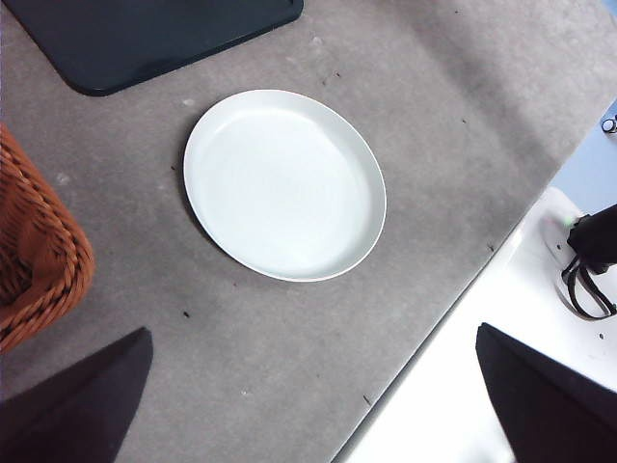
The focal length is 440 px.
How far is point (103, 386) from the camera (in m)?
0.098
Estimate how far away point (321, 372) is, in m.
0.352
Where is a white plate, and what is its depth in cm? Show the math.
Position in the image: (284, 184)
Edges: (199, 121), (371, 250)
Apparent span = √((371 − 199)² + (250 − 121)²) = 215 px
Physical span ≈ 18.8 cm
Distance = focal length × physical span / apparent span = 440 × 18.8 / 215 = 38.5 cm
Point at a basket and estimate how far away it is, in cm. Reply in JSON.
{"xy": [39, 261], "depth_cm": 27.3}
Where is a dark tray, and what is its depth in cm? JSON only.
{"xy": [146, 40], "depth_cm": 39.6}
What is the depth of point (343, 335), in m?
0.371
